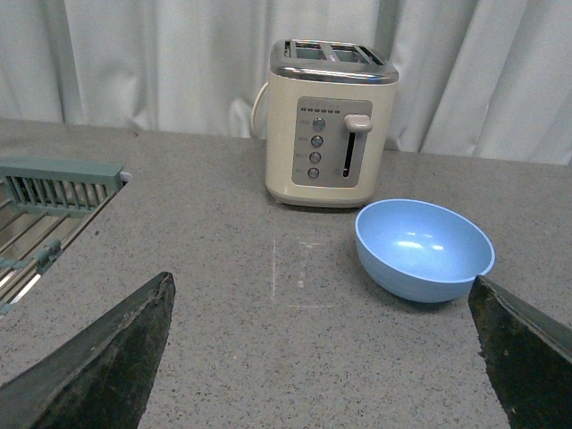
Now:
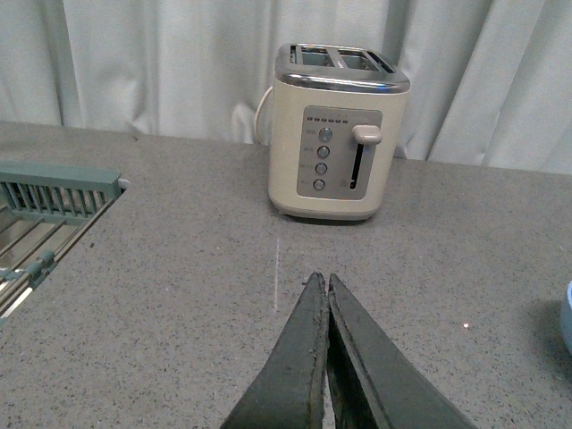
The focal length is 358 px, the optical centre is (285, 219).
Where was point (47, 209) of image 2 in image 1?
[51, 203]
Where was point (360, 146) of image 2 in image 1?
[352, 134]
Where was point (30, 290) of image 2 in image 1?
[39, 276]
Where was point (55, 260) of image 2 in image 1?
[62, 248]
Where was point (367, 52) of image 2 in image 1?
[359, 47]
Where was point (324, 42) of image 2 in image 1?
[318, 38]
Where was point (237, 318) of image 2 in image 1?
[236, 297]
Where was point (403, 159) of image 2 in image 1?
[396, 151]
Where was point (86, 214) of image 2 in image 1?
[89, 207]
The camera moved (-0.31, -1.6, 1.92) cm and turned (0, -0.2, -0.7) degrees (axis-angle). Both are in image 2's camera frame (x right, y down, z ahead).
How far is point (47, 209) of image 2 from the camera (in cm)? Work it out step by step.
Match in image 1: (51, 203)
Lens distortion: small
Without the rotation = (51, 203) rotated by (0, 0.2, 0.7) degrees = (53, 200)
Shift in y = 200 − 209 = -9 px, too small to triangulate
Depth ≈ 58.1 cm
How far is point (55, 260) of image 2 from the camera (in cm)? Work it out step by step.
Match in image 1: (62, 248)
Lens distortion: small
Without the rotation = (62, 248) rotated by (0, 0.2, 0.7) degrees = (63, 245)
Shift in y = 245 − 260 = -15 px
Pixels from centre = 245 − 219 = 26 px
Depth = (focal length × move down − pixels from centre × move ahead) / shift = (358 × (-1.6) − 26 × 1.92) / (-15) = (-572.8 − 49.92) / (-15) = -622.72 / (-15) = 41.5 cm
